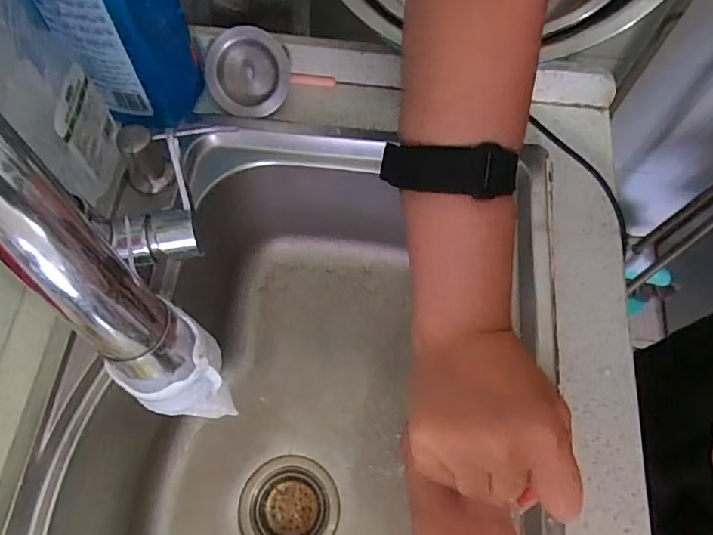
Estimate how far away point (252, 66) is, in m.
0.518
